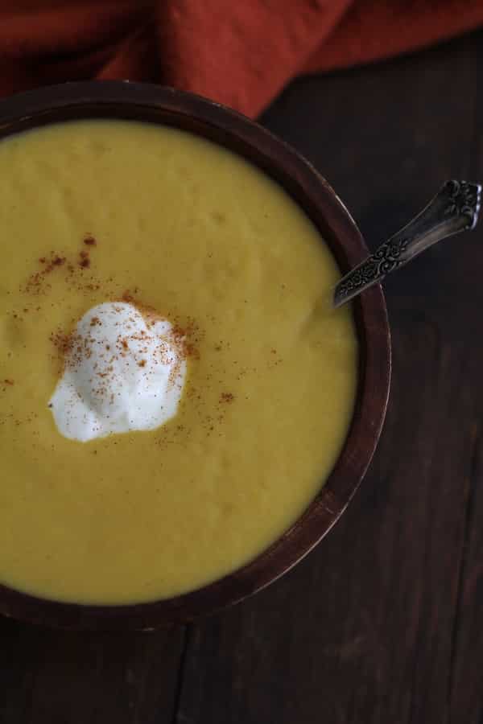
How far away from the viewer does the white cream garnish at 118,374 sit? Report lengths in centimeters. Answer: ~38.8 cm
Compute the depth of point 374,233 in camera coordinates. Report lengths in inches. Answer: ~17.6 in
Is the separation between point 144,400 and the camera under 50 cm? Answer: yes
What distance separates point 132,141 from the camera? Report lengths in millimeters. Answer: ~402 mm
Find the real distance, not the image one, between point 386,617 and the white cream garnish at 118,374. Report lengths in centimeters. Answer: ~11.6 cm
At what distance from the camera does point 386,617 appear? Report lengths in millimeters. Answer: ~429 mm
